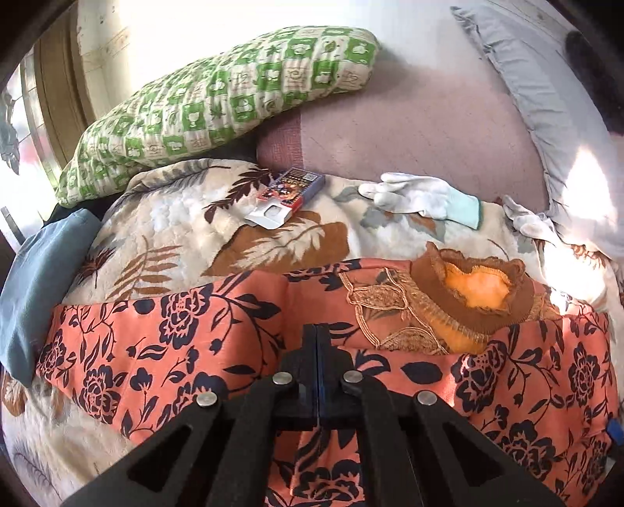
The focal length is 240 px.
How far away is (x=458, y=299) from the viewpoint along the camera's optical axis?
194 millimetres

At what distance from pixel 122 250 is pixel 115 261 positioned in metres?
0.021

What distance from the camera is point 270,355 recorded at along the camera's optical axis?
0.158 m

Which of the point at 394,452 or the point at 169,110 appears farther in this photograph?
the point at 169,110

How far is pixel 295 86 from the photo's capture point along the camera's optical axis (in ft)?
0.824

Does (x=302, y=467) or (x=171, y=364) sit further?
(x=171, y=364)

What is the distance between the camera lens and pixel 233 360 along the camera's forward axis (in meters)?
0.136

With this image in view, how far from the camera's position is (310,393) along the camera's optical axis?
0.075m

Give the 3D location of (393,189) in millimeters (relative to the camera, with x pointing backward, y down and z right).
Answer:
(-289, -103, 109)

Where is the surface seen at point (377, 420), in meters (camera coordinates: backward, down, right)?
(-0.057, 0.044, 0.019)

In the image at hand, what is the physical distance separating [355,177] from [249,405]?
1.150 feet

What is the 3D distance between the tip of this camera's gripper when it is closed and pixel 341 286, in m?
0.091

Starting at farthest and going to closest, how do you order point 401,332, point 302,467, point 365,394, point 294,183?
point 294,183 → point 401,332 → point 302,467 → point 365,394

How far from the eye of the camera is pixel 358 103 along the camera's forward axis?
296 mm

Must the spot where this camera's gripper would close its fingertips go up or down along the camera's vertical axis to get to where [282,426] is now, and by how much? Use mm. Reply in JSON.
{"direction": "down", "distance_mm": 18}

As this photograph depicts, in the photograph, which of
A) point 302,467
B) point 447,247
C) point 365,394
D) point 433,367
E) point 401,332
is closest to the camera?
point 365,394

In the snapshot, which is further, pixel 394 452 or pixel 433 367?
pixel 433 367

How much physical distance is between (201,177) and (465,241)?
1.315 feet

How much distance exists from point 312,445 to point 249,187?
323 millimetres

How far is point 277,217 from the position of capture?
292 millimetres

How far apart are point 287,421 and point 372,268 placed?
0.174 m

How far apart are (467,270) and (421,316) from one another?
0.260 ft

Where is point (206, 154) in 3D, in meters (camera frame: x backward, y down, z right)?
(-0.337, -0.189, -0.174)

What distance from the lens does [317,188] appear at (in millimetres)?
325

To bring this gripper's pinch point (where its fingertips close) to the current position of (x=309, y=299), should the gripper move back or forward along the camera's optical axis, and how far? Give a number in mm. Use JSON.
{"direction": "forward", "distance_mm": 79}

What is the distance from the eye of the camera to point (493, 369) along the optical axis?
5.16 inches

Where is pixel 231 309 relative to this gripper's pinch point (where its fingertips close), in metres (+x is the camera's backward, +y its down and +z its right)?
(-0.031, -0.006, -0.056)
